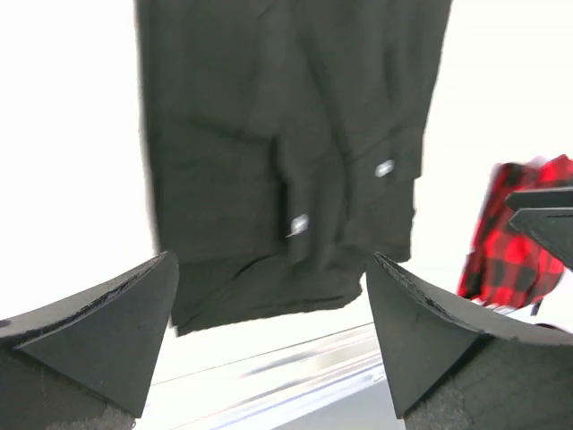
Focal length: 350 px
Question: Would a gripper entering from the right border of the photo reach the white button at (382, 169) sooner than one entering from the left border?
Answer: yes

Question: Which side of centre, left or right, is the only one the white button at (382, 169) is present in?
Answer: right

